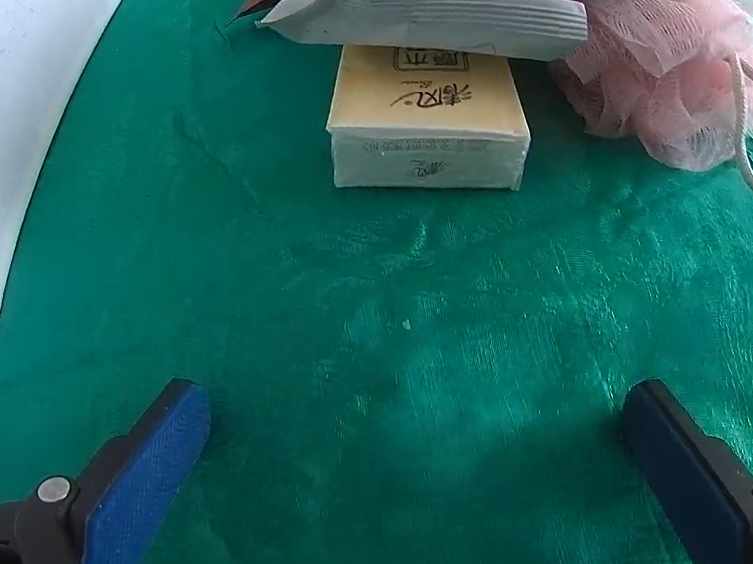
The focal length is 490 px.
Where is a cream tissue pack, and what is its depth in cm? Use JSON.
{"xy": [427, 112], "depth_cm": 12.7}
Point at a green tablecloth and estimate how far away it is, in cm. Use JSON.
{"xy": [407, 302], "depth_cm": 12.4}
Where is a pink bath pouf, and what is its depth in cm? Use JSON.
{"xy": [685, 56], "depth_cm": 11.8}
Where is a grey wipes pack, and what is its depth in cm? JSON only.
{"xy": [431, 5], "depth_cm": 11.5}
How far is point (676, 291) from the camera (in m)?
0.126
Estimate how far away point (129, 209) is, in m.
0.142
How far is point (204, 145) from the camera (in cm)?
15.8
